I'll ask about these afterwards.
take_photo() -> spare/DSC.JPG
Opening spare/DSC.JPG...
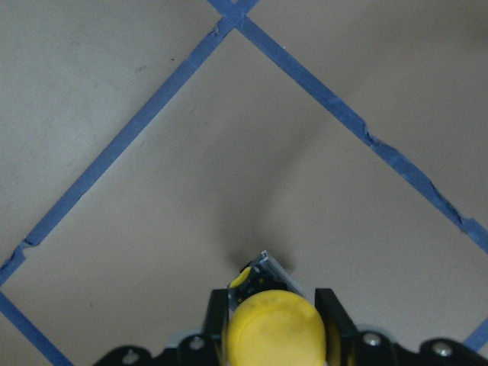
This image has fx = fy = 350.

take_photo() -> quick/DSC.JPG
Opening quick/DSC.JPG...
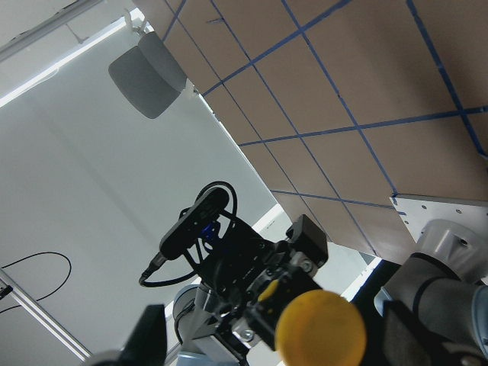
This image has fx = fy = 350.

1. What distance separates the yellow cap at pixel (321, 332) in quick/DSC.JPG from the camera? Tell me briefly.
Roughly 7.3in.
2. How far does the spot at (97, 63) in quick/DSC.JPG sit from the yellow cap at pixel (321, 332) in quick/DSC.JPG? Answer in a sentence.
They're about 95.9in apart.
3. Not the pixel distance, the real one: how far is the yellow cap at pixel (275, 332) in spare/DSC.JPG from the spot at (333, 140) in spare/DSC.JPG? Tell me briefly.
Close to 4.8in.
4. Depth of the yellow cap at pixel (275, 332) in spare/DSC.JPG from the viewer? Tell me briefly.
5.5in from the camera.
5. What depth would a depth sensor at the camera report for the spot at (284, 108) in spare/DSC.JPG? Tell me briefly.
Depth: 8.5in.
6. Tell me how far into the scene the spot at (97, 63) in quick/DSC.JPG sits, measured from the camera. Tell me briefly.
88.6in or so.
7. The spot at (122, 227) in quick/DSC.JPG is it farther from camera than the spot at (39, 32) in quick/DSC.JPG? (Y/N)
Y
